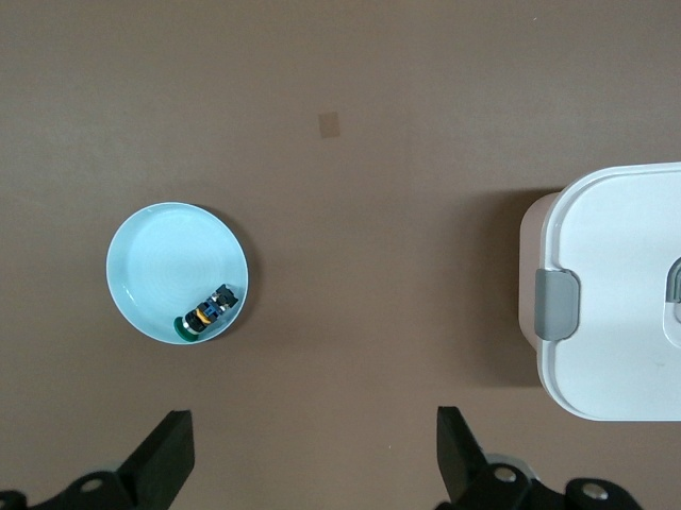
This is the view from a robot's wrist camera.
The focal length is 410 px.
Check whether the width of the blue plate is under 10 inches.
yes

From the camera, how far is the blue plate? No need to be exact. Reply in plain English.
The depth is 21 inches.

